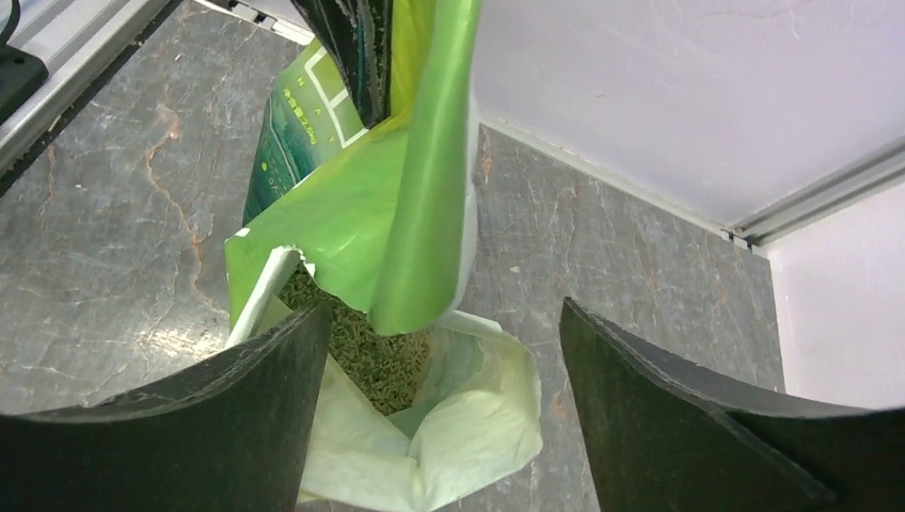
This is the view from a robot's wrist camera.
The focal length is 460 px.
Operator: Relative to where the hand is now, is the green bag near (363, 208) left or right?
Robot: Left
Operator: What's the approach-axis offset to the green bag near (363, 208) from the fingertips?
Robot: ~1.0 cm
